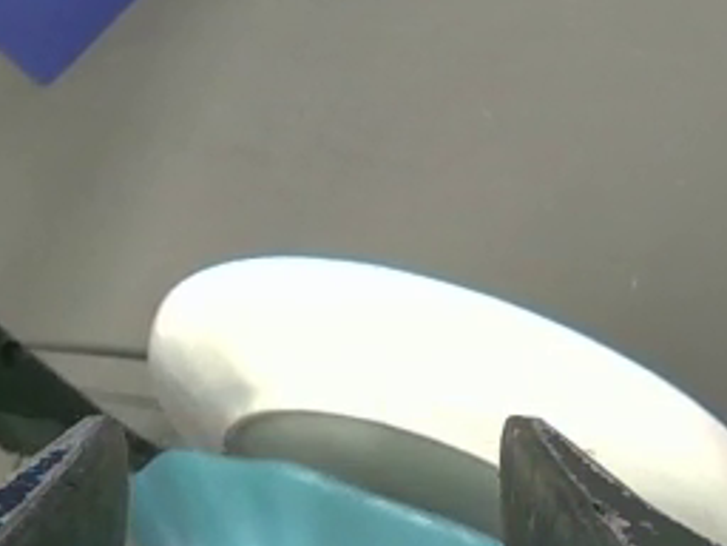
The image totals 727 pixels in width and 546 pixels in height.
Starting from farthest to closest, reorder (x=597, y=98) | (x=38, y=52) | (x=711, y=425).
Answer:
1. (x=38, y=52)
2. (x=597, y=98)
3. (x=711, y=425)

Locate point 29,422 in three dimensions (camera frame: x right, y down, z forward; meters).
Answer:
(-0.090, 0.040, 0.298)

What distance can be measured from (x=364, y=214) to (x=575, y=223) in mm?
109

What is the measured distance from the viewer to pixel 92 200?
64.7 centimetres

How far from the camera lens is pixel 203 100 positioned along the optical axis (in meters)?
0.639

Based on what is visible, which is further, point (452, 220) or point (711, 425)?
point (452, 220)

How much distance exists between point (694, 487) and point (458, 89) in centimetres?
31.5

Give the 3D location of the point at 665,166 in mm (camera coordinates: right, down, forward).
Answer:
(129, -46, 480)

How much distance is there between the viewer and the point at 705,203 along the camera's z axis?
1.523 feet

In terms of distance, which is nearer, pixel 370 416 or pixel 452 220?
pixel 370 416

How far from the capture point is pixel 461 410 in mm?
283

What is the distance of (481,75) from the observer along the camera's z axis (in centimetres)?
55.1

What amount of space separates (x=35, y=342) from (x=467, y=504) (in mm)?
387

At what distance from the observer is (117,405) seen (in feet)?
1.860

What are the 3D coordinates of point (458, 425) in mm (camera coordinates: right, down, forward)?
(24, 39, 285)

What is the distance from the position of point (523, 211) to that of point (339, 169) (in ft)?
0.356

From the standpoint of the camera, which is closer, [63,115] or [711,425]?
[711,425]

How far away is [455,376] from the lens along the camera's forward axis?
0.280m

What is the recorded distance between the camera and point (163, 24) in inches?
27.06

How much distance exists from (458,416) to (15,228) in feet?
1.490

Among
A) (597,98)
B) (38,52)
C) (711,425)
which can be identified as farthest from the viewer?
(38,52)

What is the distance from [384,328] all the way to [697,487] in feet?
0.285

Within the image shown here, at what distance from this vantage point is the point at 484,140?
533mm
